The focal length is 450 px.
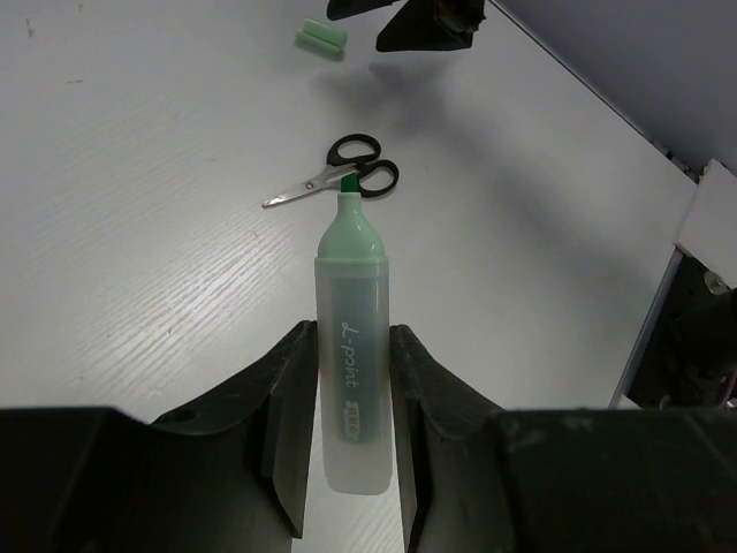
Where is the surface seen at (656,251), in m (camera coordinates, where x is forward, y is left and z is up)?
(0.457, -0.292, 0.032)

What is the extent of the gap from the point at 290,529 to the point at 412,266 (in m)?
0.26

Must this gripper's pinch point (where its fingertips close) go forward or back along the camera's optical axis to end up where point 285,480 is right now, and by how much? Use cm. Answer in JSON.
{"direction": "back", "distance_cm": 6.1}

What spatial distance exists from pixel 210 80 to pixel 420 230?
0.21 metres

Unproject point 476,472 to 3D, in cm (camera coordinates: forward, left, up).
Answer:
(3.9, -0.9, -1.6)

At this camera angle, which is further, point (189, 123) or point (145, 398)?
point (189, 123)

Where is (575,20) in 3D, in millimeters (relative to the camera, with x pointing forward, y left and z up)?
(567, -259, 334)

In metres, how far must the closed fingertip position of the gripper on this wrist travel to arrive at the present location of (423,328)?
0.18

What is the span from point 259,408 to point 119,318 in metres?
0.22

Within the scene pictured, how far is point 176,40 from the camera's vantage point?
1.184ft

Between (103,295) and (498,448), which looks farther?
(103,295)

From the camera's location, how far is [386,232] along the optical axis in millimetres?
351

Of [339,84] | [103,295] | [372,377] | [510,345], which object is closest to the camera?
[372,377]

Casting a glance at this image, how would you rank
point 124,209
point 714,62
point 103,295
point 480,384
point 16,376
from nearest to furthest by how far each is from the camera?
point 16,376
point 103,295
point 124,209
point 480,384
point 714,62

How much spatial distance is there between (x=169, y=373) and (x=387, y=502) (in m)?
0.15

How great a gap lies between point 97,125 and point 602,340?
16.68 inches

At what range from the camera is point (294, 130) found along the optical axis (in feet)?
1.19

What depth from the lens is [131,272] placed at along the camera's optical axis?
0.27 m

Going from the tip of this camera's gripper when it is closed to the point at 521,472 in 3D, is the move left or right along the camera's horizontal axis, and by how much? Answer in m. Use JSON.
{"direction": "right", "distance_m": 0.016}

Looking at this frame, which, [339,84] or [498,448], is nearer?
[498,448]

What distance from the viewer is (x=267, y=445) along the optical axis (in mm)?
76

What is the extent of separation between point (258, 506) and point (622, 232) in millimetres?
475

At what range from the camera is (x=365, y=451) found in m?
0.15

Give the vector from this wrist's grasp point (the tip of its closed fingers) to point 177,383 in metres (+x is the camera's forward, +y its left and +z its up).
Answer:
(0.108, 0.106, -0.041)

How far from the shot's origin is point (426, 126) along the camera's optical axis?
41.8 cm

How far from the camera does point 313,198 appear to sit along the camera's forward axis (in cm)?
34.2

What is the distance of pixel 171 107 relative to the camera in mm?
332
